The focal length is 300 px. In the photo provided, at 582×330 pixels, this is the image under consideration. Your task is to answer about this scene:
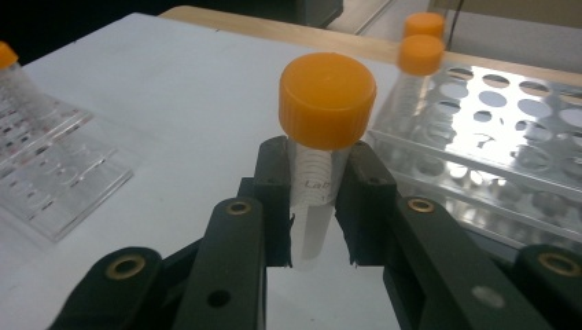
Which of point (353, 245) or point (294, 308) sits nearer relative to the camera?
point (353, 245)

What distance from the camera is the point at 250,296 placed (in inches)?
1.92

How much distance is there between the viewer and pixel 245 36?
45.3 centimetres

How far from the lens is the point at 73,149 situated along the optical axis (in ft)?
0.824

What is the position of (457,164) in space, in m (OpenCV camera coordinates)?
(0.096, 0.000, 0.170)

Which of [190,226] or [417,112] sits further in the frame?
[190,226]

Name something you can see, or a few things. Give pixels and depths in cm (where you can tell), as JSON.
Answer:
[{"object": "orange cap", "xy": [323, 146]}, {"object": "white counter", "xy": [170, 90], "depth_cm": 36.6}]

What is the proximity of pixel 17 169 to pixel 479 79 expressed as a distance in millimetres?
323

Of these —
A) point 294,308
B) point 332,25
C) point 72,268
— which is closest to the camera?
point 294,308

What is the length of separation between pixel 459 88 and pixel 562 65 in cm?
186.8

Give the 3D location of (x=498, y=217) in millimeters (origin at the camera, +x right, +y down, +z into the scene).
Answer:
(131, 33, 187)

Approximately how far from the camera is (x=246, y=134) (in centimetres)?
30.3

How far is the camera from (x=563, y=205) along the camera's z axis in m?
0.161

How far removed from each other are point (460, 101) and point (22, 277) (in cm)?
33.2

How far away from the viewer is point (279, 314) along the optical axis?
0.186 metres

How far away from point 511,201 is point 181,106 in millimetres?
317

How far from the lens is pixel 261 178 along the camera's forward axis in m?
0.078

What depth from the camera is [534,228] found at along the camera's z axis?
178mm
